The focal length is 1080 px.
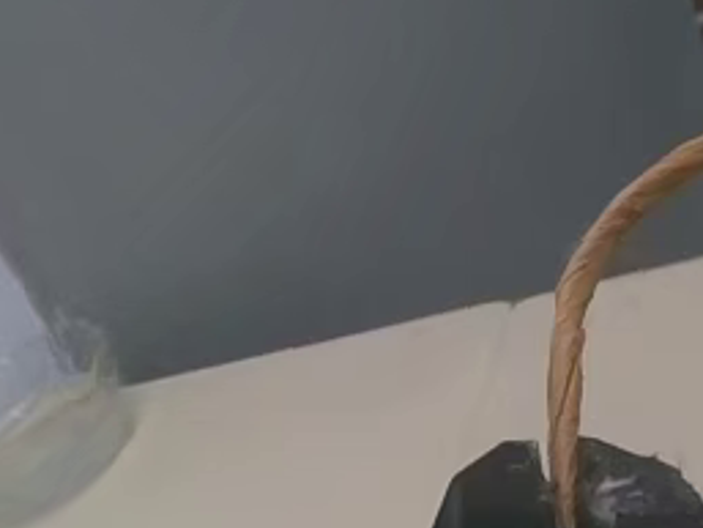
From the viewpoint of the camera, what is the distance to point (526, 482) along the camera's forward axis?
83mm

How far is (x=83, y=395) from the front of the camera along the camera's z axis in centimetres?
73.9

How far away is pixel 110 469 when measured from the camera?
0.710m

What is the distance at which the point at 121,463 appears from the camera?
0.708 m
